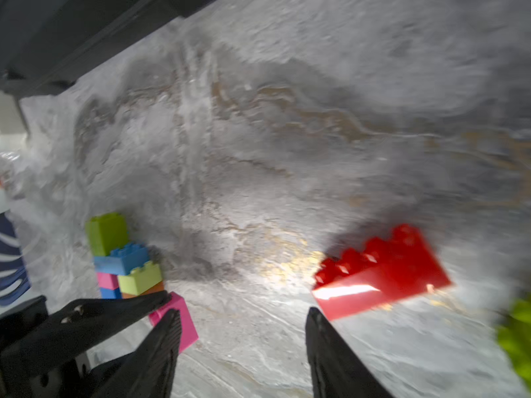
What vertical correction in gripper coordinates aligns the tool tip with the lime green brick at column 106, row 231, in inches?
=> Move 2.4 in down.
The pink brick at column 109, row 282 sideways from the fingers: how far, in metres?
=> 0.160 m to the left, more or less.
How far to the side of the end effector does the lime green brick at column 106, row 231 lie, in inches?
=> Best guess: 6.3 in to the left.
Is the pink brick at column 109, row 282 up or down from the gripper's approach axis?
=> It's down in the gripper's frame.
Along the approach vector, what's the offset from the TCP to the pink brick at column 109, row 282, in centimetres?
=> 12.6 cm.
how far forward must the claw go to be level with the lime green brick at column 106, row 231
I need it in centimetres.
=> Estimated 14.8 cm.
